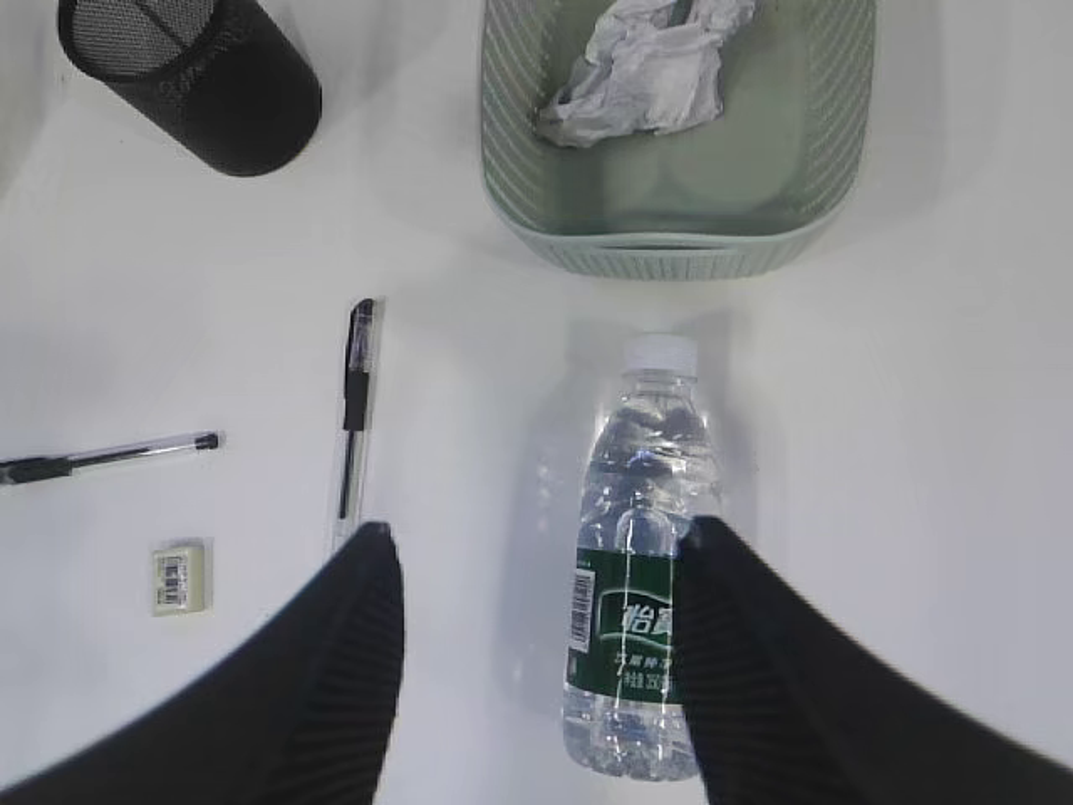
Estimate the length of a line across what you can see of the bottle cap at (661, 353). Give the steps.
Actual span ~ 3.0 cm
Opposite edges: (625, 350), (696, 357)
Span in pixels = sqrt((696 - 625)**2 + (357 - 350)**2) = 71 px
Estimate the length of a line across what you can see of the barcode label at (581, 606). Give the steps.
Actual span ~ 3.0 cm
Opposite edges: (578, 649), (585, 570)
Span in pixels = sqrt((585 - 578)**2 + (649 - 570)**2) = 79 px
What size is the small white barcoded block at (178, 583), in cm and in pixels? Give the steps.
Actual span ~ 3.2 cm
Opposite edges: (177, 547), (179, 614)
Span in pixels = sqrt((179 - 177)**2 + (614 - 547)**2) = 67 px
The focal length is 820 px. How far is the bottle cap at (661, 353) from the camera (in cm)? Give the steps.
Depth = focal length * actual span / span in pixels = 820 * 3.0 / 71 = 34.6 cm
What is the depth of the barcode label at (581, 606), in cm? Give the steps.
Depth = focal length * actual span / span in pixels = 820 * 3.0 / 79 = 31.1 cm
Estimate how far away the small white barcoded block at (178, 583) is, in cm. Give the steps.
Depth = focal length * actual span / span in pixels = 820 * 3.2 / 67 = 39.2 cm
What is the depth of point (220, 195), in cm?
46.0
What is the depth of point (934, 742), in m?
0.067
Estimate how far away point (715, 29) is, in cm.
36.8
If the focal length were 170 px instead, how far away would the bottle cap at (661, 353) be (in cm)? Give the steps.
Depth = focal length * actual span / span in pixels = 170 * 3.0 / 71 = 7.2 cm
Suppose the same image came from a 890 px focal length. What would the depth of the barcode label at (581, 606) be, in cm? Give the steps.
Depth = focal length * actual span / span in pixels = 890 * 3.0 / 79 = 33.8 cm
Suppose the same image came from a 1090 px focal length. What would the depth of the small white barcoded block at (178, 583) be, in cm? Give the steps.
Depth = focal length * actual span / span in pixels = 1090 * 3.2 / 67 = 52.1 cm
